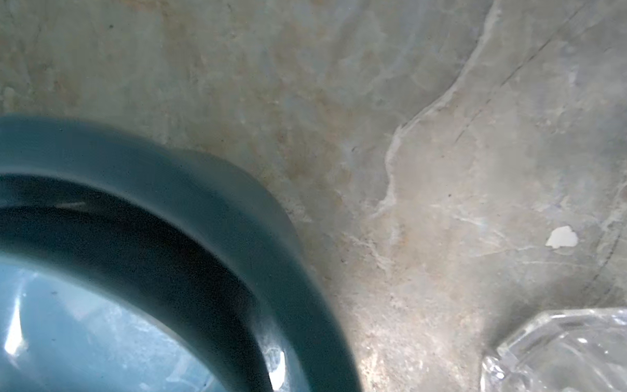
What's the distance from my viewpoint to the surface at column 519, row 41 in centimeters? Leave out the unit.
11
depth from camera for the surface at column 506, row 125
Use centimeters. Leave out the unit.
11
Work out how far the surface at column 155, row 360 is from the camera's viewpoint. Use centimeters. Leave out the unit.
12
the depth at the surface at column 478, row 125 in centimeters? Leave out the unit.
11
how far away is the surface at column 172, row 111 from the camera in this shot
Use centimeters. Leave out the unit.
11
